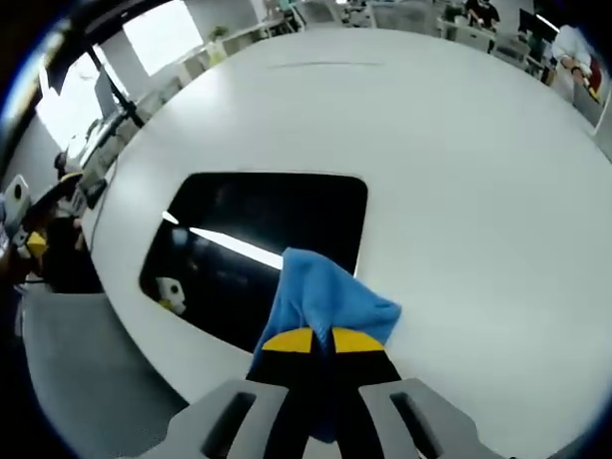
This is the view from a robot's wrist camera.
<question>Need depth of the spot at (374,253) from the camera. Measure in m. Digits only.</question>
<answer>0.146</answer>
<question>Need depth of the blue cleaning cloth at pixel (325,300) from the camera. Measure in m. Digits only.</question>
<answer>0.112</answer>
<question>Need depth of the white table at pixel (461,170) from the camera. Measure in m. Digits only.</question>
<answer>0.163</answer>
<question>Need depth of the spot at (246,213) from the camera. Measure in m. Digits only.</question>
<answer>0.186</answer>
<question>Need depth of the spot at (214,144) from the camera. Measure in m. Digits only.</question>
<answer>0.272</answer>
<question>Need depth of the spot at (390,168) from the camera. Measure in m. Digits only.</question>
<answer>0.180</answer>
